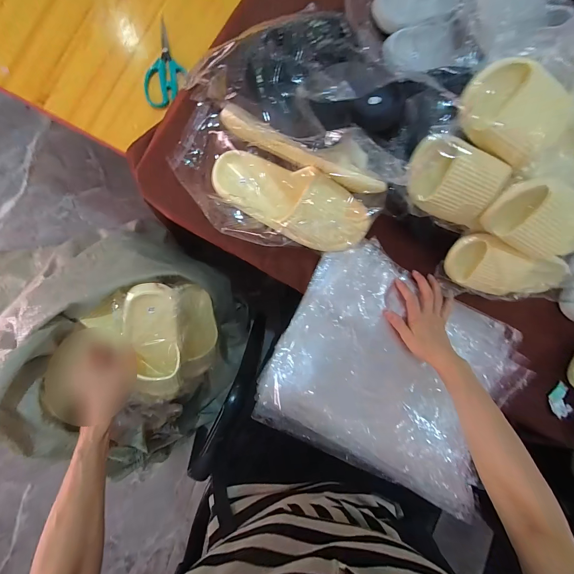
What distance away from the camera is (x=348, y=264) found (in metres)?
0.495

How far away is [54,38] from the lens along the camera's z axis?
0.515m

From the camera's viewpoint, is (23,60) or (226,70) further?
(23,60)

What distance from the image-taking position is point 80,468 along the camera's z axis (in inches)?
14.50

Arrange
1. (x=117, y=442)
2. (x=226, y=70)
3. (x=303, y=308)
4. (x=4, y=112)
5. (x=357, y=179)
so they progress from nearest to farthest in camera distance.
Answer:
(x=226, y=70)
(x=357, y=179)
(x=303, y=308)
(x=117, y=442)
(x=4, y=112)

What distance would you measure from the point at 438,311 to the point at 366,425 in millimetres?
238

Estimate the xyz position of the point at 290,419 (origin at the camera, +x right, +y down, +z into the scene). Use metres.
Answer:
(0.006, 0.208, 0.454)

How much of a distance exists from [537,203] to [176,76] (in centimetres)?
63.1

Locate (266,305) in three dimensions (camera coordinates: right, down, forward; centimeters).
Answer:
(-7.1, 6.3, 97.4)

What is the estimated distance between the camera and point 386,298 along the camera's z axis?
535 mm

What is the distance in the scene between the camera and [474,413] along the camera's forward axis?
422 millimetres

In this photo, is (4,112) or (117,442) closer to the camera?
(117,442)

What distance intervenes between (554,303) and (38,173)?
1.476m

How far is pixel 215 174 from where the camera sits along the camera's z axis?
0.470 metres

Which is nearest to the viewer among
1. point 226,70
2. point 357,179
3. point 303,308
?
point 226,70

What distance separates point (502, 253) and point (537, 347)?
31.3cm

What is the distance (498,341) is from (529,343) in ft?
0.492

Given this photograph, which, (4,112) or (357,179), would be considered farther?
(4,112)

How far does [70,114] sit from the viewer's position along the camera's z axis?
1.661ft

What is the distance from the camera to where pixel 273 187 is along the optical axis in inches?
19.22

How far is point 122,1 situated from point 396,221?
642mm

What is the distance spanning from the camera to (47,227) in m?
0.945

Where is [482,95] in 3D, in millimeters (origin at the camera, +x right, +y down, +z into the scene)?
(253, -249, 374)
